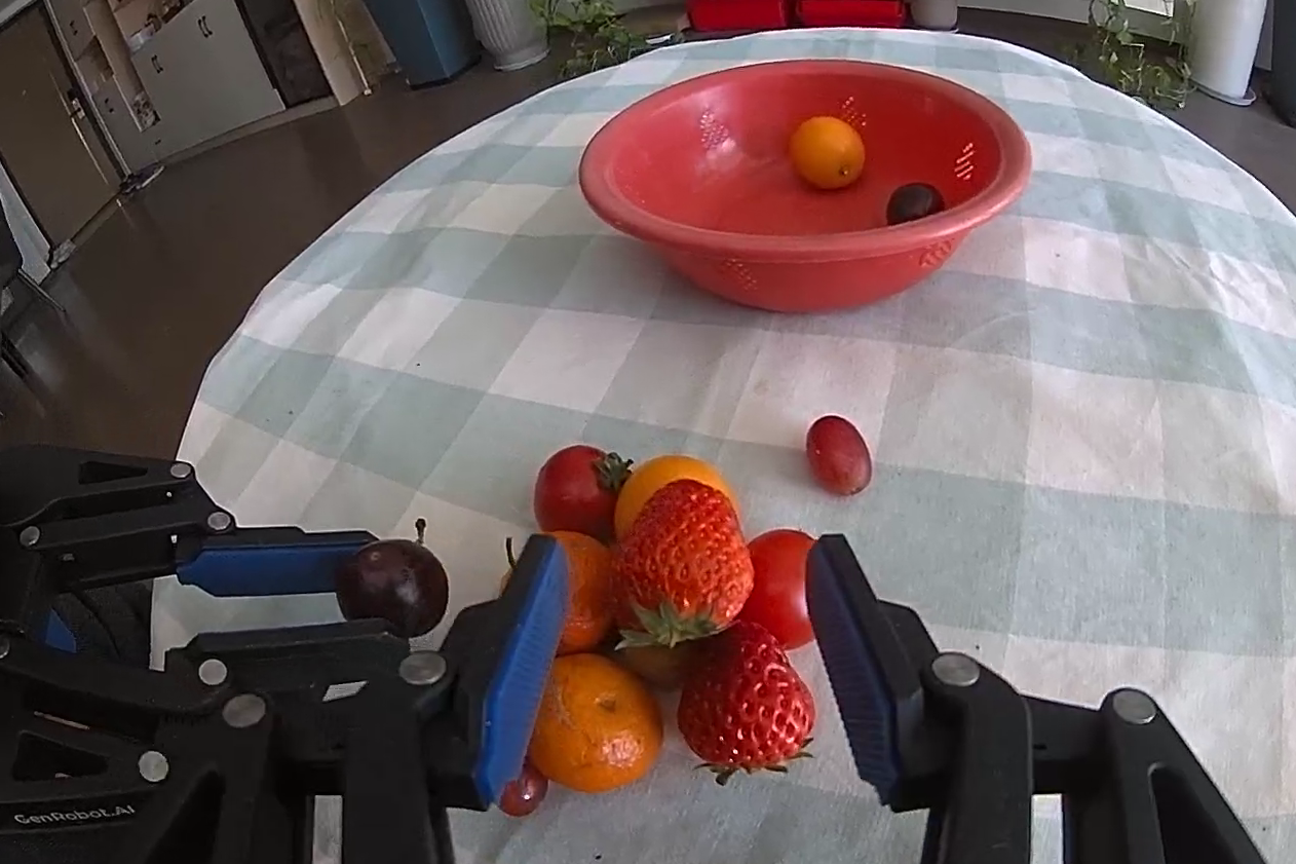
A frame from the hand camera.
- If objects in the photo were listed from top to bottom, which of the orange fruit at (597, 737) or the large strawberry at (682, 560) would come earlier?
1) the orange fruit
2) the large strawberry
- 2) the large strawberry
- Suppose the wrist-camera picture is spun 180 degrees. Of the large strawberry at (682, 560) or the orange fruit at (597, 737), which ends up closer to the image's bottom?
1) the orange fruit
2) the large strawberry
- 2) the large strawberry
